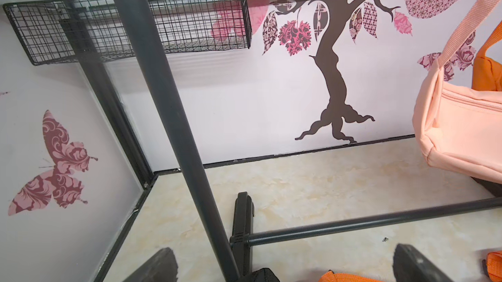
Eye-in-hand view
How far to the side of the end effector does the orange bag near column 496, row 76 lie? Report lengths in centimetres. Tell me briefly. 30.0 cm to the right or so.
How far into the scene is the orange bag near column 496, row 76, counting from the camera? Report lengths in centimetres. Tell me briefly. Looks like 31.8 cm.
